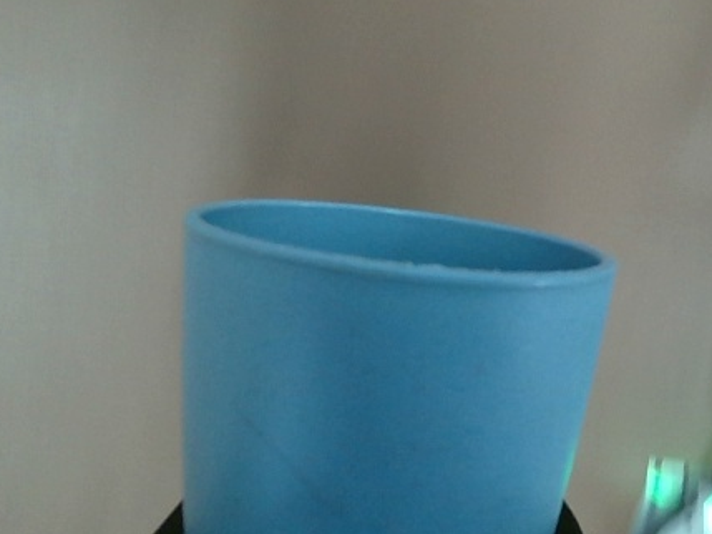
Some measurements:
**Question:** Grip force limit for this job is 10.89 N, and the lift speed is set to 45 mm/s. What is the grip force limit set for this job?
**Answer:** 10.89 N

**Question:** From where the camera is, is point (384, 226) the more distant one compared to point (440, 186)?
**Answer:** no

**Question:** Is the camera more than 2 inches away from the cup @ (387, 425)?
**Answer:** yes

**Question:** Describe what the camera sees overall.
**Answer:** A blue cup with a round rim fills the lower middle of the view, in front of a plain, blurry grey-beige background. Small dark tips show on either side of it at the bottom edge, probably the gripper's fingers. In the lower right corner there is something blurry with a bright green glow.

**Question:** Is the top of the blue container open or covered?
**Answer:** Its top is open, with no lid on it.

